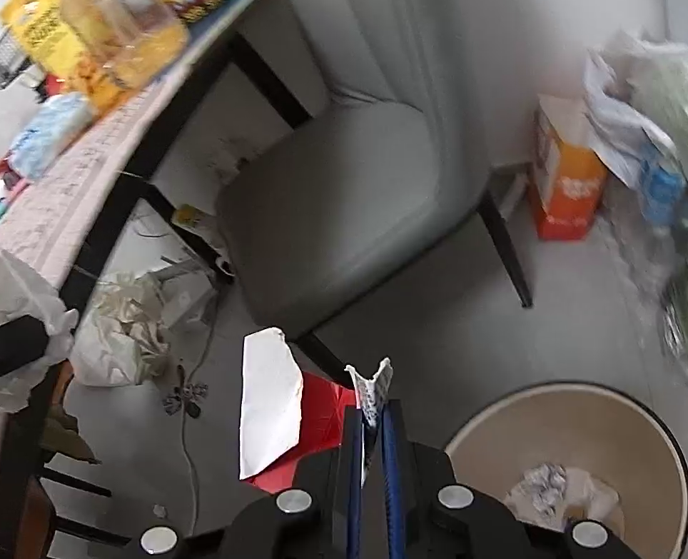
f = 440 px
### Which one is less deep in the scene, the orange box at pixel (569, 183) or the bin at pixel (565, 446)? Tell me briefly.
Looks like the bin.

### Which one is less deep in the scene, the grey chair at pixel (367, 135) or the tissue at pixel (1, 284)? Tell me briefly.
Looks like the tissue.

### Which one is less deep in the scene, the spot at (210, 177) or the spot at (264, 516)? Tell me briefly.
Looks like the spot at (264, 516).

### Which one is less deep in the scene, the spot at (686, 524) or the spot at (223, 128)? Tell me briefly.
Looks like the spot at (686, 524).

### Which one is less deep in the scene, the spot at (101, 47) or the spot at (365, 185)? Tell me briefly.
Looks like the spot at (101, 47).

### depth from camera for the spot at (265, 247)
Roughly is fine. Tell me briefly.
Around 65 cm.

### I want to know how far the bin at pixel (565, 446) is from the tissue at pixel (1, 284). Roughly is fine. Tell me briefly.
52 cm or so.

